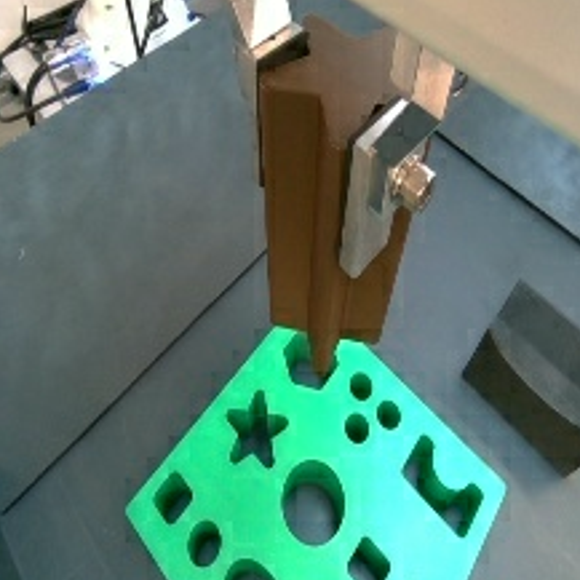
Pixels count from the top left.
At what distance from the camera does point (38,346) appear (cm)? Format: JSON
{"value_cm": 38.5}

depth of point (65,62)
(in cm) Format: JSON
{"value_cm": 59.0}

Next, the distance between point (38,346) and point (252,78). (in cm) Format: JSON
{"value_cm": 35.0}

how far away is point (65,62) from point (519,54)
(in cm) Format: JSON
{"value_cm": 67.1}

